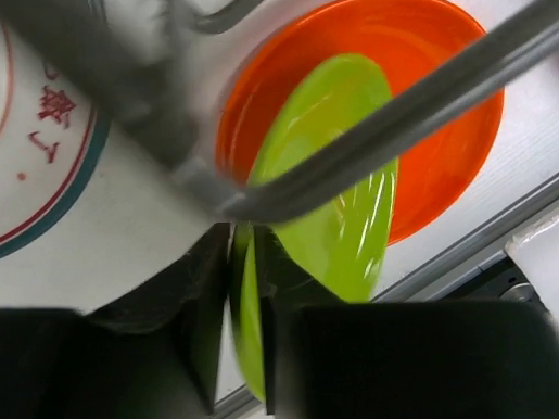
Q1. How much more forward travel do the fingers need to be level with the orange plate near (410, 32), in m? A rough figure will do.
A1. Approx. 0.10m.

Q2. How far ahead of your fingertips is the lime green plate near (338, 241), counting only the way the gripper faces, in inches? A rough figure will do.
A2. Approx. 1in.

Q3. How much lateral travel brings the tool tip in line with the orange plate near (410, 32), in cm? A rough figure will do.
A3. 8cm to the right.

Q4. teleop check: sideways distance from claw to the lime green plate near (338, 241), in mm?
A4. 45mm to the right.

